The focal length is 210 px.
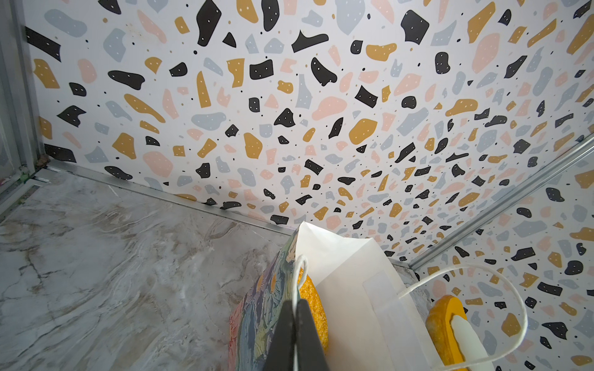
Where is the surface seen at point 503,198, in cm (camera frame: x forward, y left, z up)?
(72.0, -72.9, -0.8)

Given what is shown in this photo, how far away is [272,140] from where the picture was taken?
18.15 inches

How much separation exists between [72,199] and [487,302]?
3.764 ft

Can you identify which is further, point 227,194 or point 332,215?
point 332,215

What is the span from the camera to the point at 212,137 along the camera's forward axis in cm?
43.5

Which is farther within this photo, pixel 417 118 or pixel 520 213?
pixel 520 213

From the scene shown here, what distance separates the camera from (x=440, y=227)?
780mm

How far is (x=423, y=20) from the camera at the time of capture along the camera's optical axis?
362 millimetres

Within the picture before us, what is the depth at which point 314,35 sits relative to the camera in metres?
0.350

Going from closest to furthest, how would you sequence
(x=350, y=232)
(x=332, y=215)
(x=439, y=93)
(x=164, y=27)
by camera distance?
(x=164, y=27)
(x=439, y=93)
(x=332, y=215)
(x=350, y=232)

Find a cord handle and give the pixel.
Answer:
(302,268)

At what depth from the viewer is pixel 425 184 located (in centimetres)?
62.5

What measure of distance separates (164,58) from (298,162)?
311 millimetres

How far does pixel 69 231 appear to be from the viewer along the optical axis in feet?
1.108

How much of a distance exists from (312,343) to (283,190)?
0.495m

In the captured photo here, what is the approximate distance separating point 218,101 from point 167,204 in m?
0.244

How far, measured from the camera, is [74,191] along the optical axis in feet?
1.252

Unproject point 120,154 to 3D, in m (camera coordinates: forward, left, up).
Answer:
(0.429, 0.359, 0.079)
